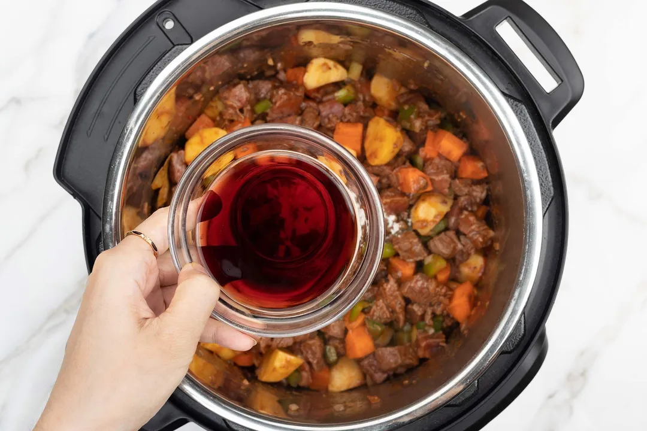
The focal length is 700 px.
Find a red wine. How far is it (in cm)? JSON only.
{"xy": [276, 230], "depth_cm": 34.9}
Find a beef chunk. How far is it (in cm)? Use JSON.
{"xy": [393, 299], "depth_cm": 37.8}
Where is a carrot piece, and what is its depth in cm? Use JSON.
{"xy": [413, 180], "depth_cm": 37.5}
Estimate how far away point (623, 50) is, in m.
0.42
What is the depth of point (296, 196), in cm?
35.0
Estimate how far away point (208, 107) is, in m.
0.37
